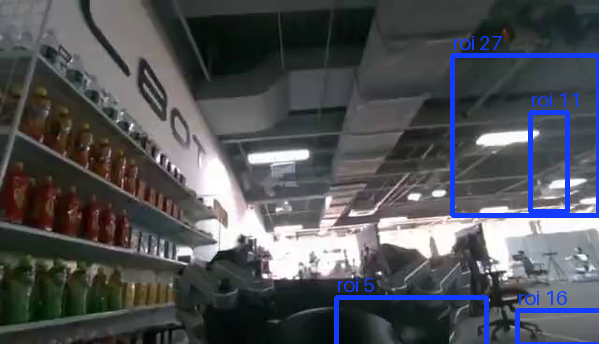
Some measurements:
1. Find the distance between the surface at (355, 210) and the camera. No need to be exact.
~4.7 m
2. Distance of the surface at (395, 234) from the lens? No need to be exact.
~4.7 m
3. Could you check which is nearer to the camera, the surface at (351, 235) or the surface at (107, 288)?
The surface at (107, 288)
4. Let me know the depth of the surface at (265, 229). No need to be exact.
~4.6 m
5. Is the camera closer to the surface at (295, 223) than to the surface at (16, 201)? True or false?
False
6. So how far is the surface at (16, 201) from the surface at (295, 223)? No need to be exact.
~3.9 m
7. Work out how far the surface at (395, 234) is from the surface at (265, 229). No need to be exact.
~2.0 m
